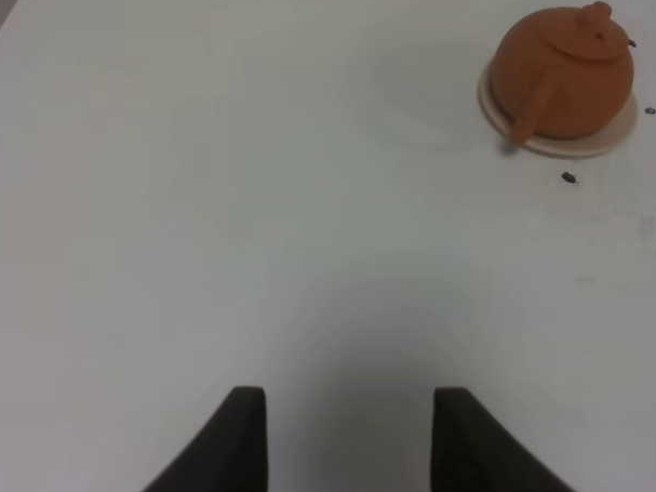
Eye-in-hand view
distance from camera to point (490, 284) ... 393 millimetres
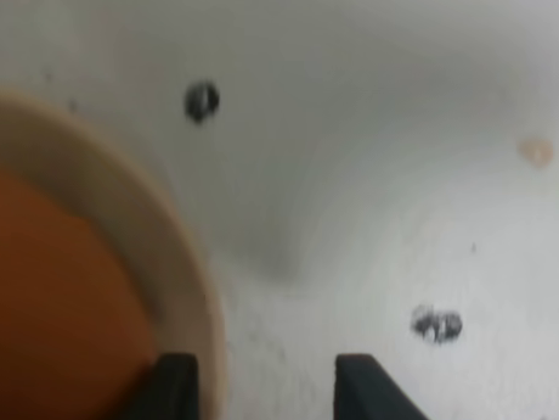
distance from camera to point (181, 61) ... 149 millimetres
